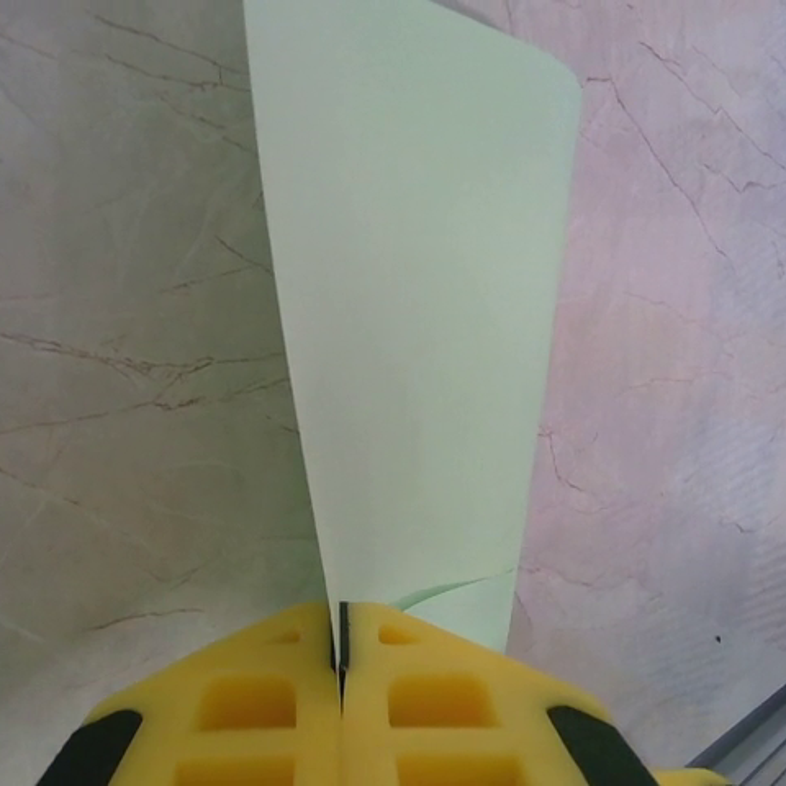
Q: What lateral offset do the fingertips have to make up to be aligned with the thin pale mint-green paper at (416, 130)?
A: 1.4 cm to the right.
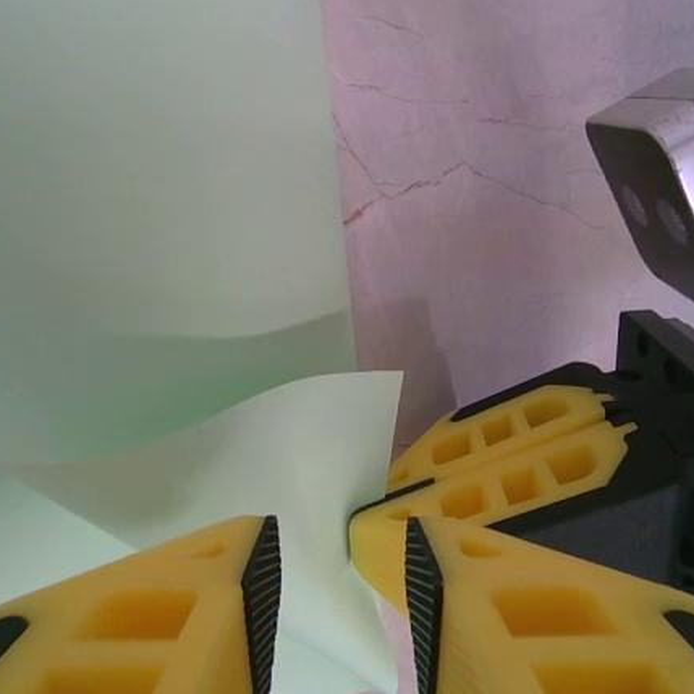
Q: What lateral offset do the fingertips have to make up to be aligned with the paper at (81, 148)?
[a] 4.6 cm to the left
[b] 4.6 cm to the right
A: a
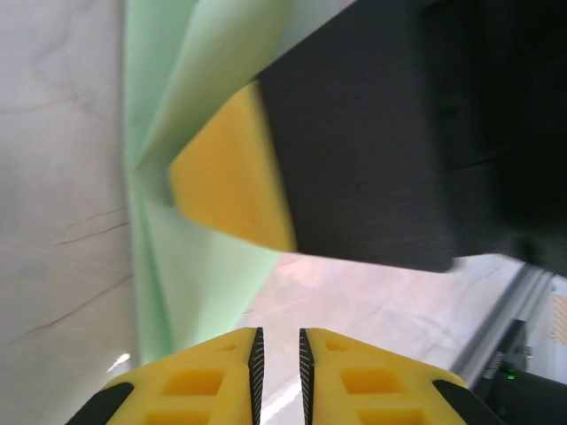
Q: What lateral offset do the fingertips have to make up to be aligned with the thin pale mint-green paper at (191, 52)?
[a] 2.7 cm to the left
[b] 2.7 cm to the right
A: a
